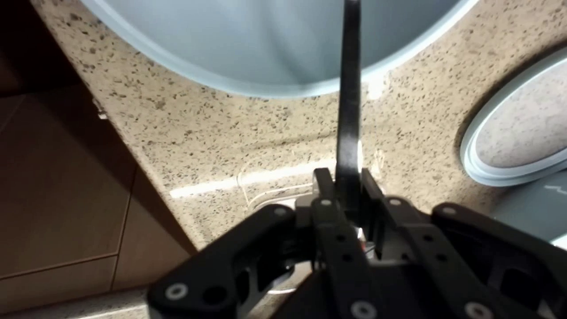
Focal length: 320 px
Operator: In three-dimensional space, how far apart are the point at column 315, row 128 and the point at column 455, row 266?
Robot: 21.6 cm.
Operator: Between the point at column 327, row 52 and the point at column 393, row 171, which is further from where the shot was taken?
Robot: The point at column 393, row 171.
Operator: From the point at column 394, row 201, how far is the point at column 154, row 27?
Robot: 12.8 cm.
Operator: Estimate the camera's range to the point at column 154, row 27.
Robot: 14.6 cm.
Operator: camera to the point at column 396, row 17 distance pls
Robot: 17.7 cm.
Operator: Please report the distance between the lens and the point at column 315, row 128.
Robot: 29.3 cm.
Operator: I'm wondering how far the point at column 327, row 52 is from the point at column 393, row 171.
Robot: 21.3 cm.
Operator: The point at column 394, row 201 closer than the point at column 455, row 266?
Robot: No.
